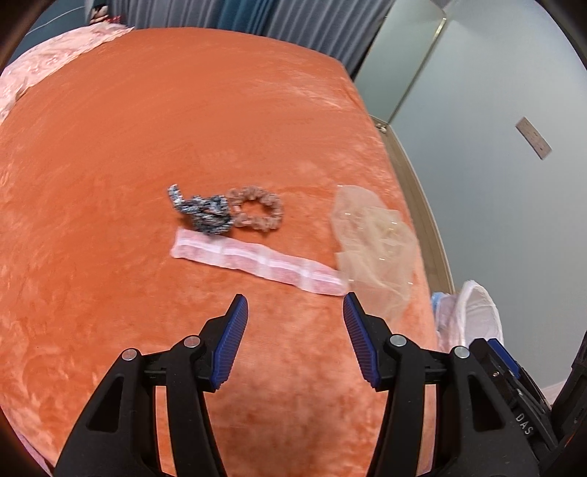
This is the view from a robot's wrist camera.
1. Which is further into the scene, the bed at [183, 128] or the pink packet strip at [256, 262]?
The bed
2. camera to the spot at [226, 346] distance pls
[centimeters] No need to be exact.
About 8 cm
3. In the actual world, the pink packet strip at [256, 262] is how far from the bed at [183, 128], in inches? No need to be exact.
About 11 in
